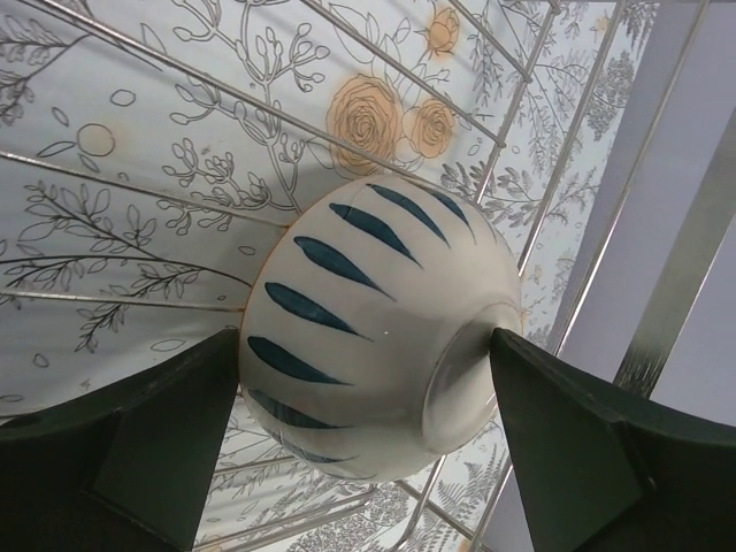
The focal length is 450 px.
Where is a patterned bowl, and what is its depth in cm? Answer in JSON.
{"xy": [380, 299], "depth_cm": 11.9}
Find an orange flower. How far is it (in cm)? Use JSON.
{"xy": [430, 121], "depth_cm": 20.3}
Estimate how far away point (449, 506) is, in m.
0.369
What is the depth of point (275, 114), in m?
0.148
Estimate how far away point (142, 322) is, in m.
0.148
